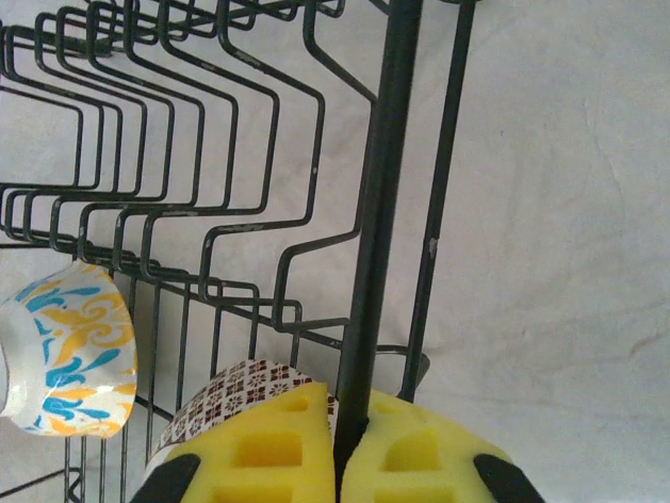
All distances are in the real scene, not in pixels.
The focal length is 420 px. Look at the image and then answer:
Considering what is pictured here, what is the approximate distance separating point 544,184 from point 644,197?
32 mm

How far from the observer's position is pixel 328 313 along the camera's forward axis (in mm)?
213

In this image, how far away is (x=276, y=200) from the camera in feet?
0.750

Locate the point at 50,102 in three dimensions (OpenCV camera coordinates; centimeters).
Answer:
(-24.3, -12.7, 35.1)

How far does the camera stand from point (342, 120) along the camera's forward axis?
205 millimetres

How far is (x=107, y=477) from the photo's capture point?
0.332 m

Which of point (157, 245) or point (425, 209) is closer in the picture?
point (425, 209)

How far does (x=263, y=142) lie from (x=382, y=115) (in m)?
0.178

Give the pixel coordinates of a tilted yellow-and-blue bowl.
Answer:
(74,346)

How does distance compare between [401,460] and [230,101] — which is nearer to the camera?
[401,460]

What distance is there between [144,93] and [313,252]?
6.71 inches

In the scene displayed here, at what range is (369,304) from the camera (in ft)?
0.229

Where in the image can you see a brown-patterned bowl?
(243, 384)

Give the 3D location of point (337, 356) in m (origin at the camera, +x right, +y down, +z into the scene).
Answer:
(0.001, 0.053, 0.212)

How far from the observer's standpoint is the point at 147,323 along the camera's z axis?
29.4cm

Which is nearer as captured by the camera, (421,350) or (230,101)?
(421,350)

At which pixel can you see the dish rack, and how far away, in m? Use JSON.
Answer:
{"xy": [385, 156], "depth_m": 0.066}

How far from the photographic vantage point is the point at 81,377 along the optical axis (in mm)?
250

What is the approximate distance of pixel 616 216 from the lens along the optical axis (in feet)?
0.485

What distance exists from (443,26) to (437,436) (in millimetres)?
169
